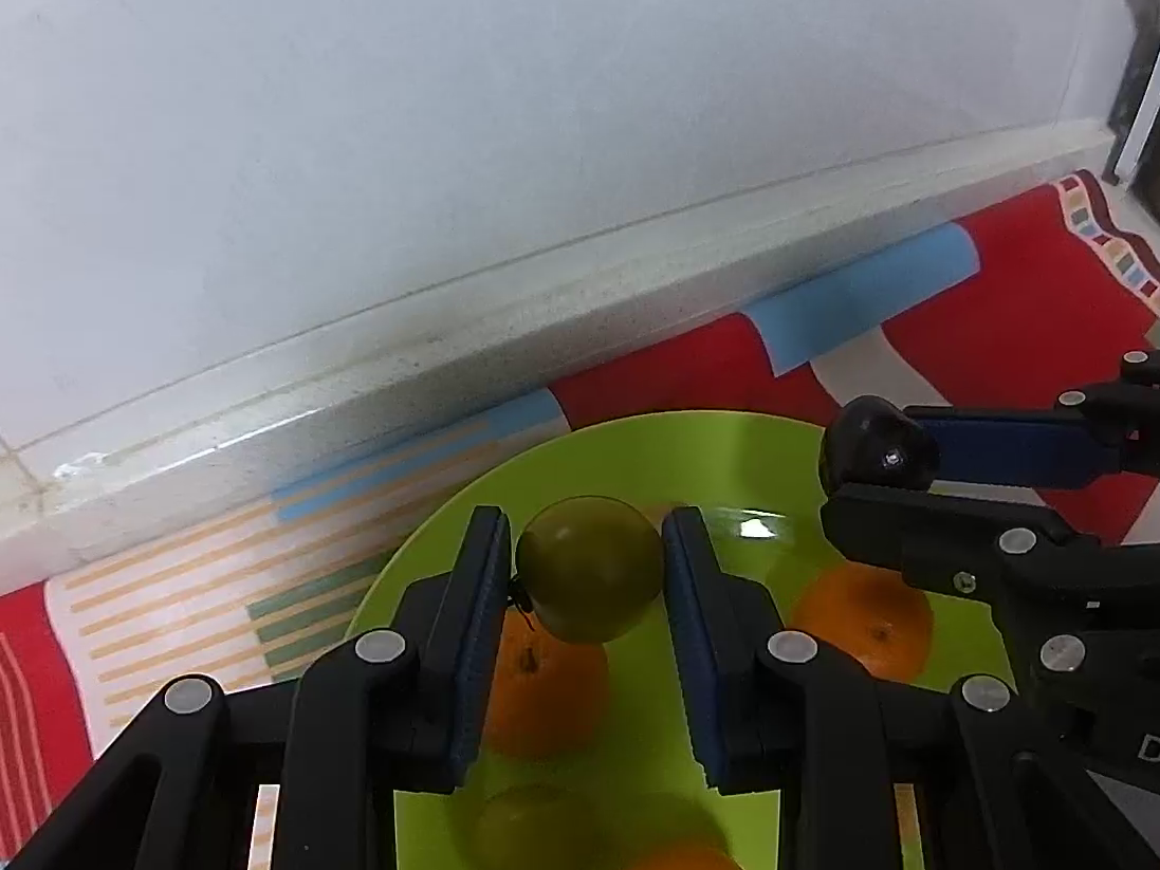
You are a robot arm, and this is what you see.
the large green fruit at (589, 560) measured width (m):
0.025
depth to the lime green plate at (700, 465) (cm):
20.7
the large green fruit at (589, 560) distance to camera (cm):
10.5
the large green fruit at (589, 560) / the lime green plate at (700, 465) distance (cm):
10.9
